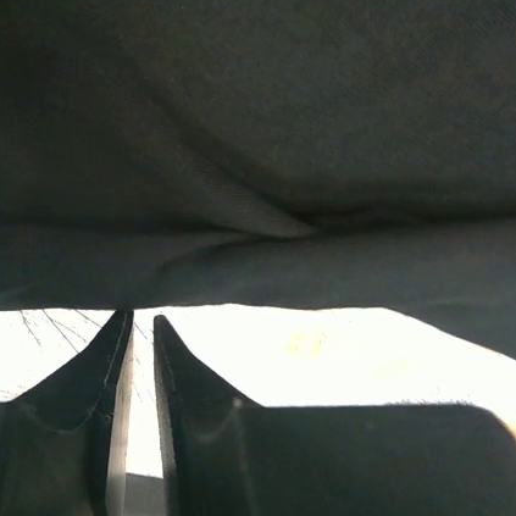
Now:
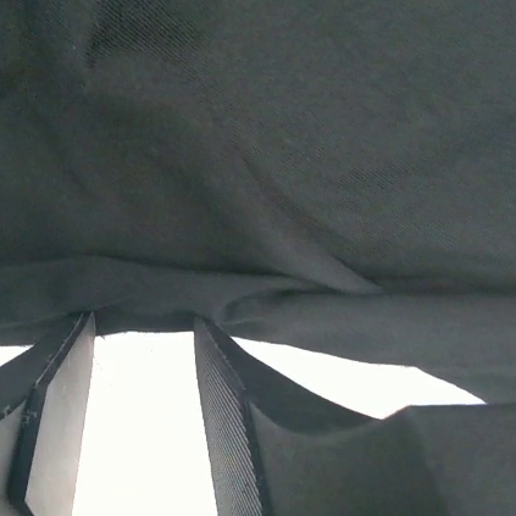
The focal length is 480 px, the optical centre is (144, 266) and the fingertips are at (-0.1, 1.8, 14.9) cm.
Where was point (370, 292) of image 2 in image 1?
[305, 235]
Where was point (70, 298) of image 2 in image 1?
out of view
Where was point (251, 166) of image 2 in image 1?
[170, 108]
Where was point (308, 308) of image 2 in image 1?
[243, 261]
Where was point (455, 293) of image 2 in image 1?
[397, 222]
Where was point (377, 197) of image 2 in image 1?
[310, 129]
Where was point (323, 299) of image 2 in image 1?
[259, 249]
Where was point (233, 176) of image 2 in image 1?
[145, 123]
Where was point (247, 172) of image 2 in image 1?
[162, 116]
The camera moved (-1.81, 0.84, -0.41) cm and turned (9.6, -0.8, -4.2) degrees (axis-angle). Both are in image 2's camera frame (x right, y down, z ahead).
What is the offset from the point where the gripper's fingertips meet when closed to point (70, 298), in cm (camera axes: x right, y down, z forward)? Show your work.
Same point in image 1: out of view, so can't triangulate
Depth by eye ≈ 15.0 cm
Right of the camera = (x − centre x) × depth ÷ focal length = (70 − 144) × 15.0 ÷ 480 = -2.3 cm
Down from the camera = (y − centre y) × depth ÷ focal length = (298 − 266) × 15.0 ÷ 480 = 1.0 cm
Offset = (right, down, depth) − fingertips = (-2.3, 1.0, 15.0) − (-0.1, 1.8, 14.9) = (-2.2, -0.8, 0.1) cm
Would the fingertips close on that exact spot? maybe
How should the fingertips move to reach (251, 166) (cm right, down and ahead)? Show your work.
Same point in image 1: (170, 108)
Lens distortion: small
With the camera's turn undone = (170, 108) rotated by (-9.6, 0.8, 4.2) degrees = (184, 196)
Disparity in x = 184 − 251 = -67 px
Pixels from centre = 184 − 144 = 40 px
Depth = (focal length × move right − pixels from centre × move ahead) ÷ disparity = (480 × (-1.81) − 40 × (-0.41)) ÷ (-67) = (-868.8 − (-16.4)) ÷ (-67) = -852.4 ÷ (-67) = 12.7 cm
Right of the camera = (x − centre x) × depth ÷ focal length = (251 − 144) × 12.7 ÷ 480 = 2.8 cm
Down from the camera = (y − centre y) × depth ÷ focal length = (166 − 266) × 12.7 ÷ 480 = -2.6 cm
Offset = (right, down, depth) − fingertips = (2.8, -2.6, 12.7) − (-0.1, 1.8, 14.9) = (2.9, -4.4, -2.2) cm
Would the fingertips close on that exact spot? no
